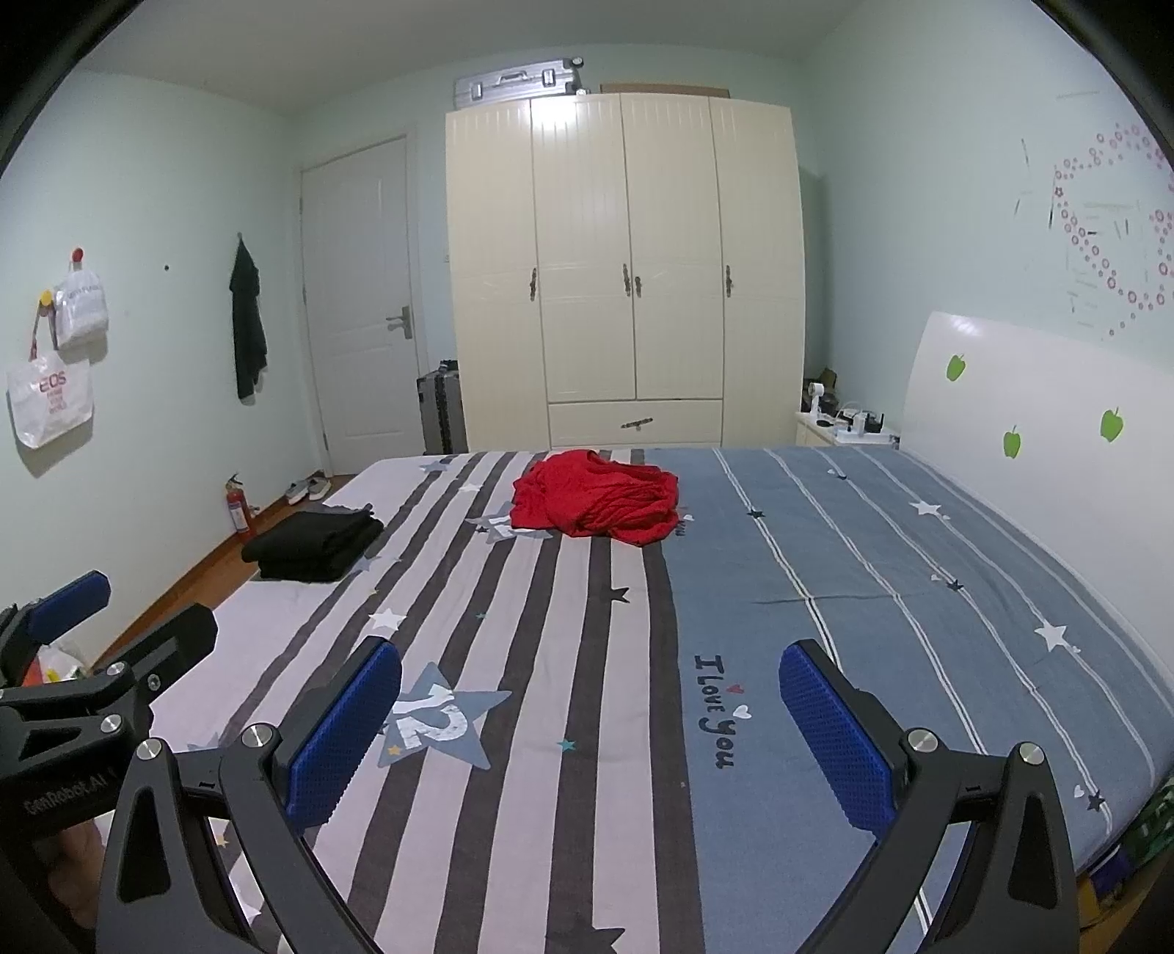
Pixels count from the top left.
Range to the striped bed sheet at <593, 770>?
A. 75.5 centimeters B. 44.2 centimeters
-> B. 44.2 centimeters
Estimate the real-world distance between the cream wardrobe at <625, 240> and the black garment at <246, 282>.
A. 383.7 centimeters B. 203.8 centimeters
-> B. 203.8 centimeters
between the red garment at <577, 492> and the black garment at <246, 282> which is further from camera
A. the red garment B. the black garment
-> B. the black garment
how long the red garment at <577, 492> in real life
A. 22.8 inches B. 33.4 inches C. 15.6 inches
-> C. 15.6 inches
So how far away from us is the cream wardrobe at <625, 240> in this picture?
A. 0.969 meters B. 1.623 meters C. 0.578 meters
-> B. 1.623 meters
